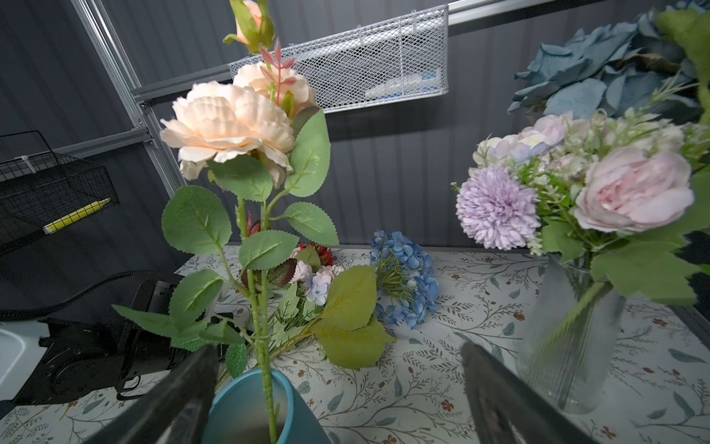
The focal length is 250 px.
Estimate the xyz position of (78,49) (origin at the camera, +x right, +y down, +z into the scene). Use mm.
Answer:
(-638, -379, 601)

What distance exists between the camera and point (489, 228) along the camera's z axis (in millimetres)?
199

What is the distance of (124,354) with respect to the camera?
30.1cm

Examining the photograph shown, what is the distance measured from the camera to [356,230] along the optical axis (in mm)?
716

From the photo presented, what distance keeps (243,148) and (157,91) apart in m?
0.742

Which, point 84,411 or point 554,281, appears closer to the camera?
point 554,281

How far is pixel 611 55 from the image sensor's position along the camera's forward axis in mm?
217

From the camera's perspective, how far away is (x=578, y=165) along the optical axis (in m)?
0.191

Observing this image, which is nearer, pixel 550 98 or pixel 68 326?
pixel 550 98

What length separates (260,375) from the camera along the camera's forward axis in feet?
0.646

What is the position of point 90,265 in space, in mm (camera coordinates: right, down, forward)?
(-629, 117, 622)

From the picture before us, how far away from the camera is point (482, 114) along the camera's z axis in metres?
0.490

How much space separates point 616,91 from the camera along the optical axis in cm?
21.5

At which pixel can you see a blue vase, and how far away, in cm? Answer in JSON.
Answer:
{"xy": [250, 407], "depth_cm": 20.5}

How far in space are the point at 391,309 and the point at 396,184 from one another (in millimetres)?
277

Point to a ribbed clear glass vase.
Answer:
(568, 353)

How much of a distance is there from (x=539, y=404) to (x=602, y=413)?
1.307 ft

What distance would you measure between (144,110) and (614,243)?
99.0 centimetres

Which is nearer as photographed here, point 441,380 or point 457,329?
point 441,380
